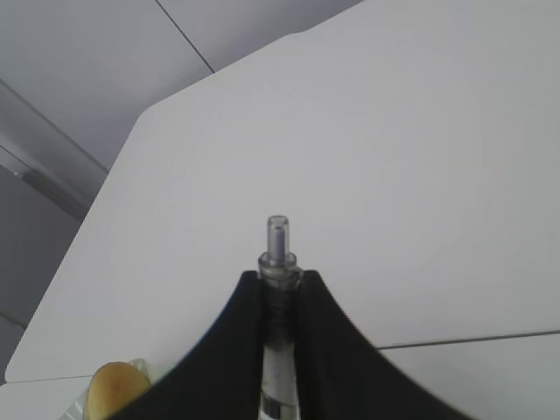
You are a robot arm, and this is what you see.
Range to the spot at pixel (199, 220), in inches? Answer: 23.0 inches
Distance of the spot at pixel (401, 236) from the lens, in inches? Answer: 15.0 inches
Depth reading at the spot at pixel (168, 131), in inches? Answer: 33.7 inches
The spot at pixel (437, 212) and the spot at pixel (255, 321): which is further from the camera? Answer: the spot at pixel (437, 212)
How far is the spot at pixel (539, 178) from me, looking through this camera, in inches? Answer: 13.4 inches
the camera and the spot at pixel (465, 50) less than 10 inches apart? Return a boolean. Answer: false
